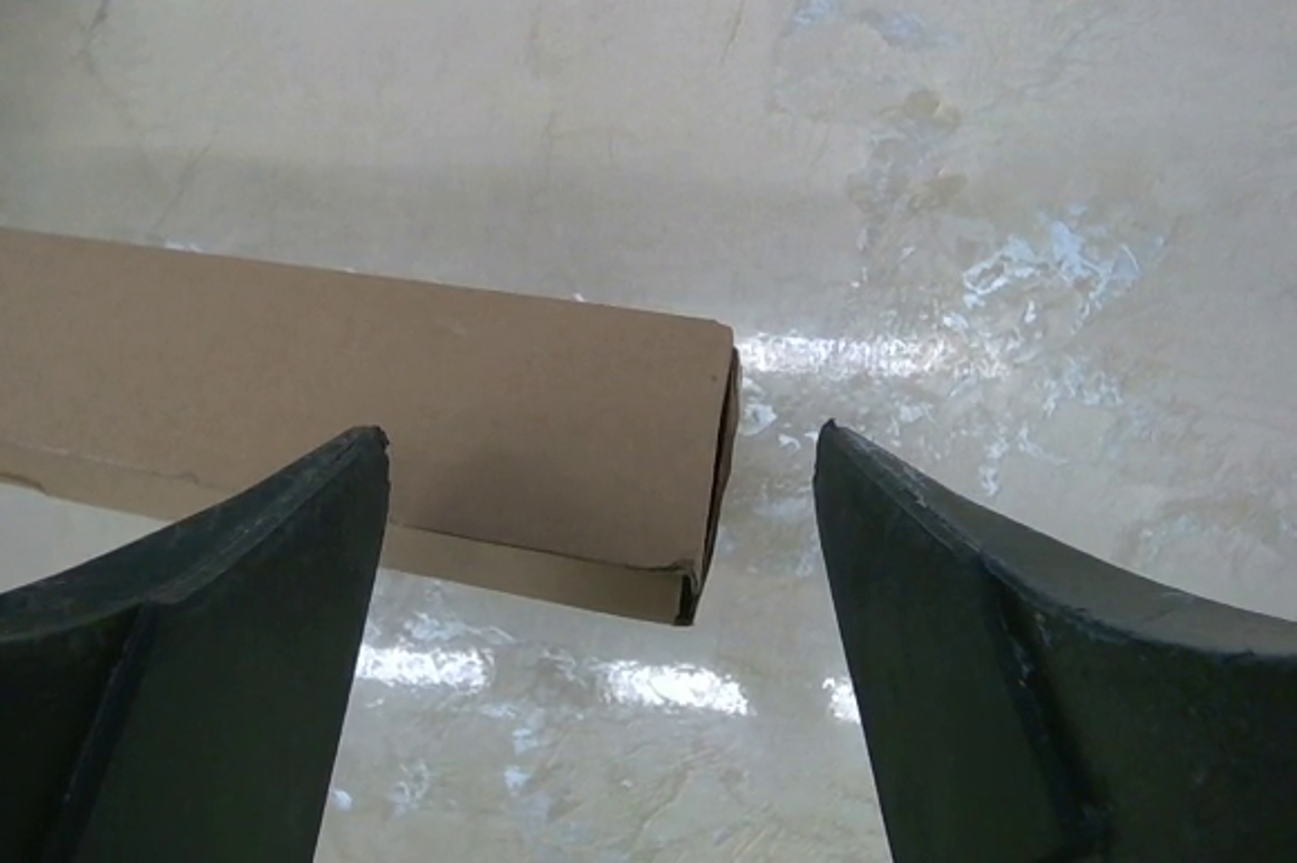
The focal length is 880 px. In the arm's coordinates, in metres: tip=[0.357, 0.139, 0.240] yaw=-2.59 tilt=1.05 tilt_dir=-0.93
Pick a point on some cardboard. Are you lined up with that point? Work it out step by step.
Cardboard: at (119, 376)
Going straight down, the gripper lands at: (620, 452)
Offset right in the picture: about -0.114 m
Offset up in the picture: about 0.017 m
Picture right, in the arm's axes = (cos(yaw), sin(yaw)) = (cos(-2.59), sin(-2.59)) = (-0.852, -0.524)
Picture up, in the arm's axes = (-sin(yaw), cos(yaw)) = (0.524, -0.852)
Move = offset right * picture right + offset up * picture up = -0.114 * (-0.852, -0.524) + 0.017 * (0.524, -0.852) = (0.106, 0.045) m
New position = tip + move = (0.357, 0.139) + (0.106, 0.045) = (0.463, 0.184) m
Distance to move = sqrt(0.106^2 + 0.045^2) = 0.115 m
Lined up (within 0.02 m)? 0.115 >= 0.02, so no
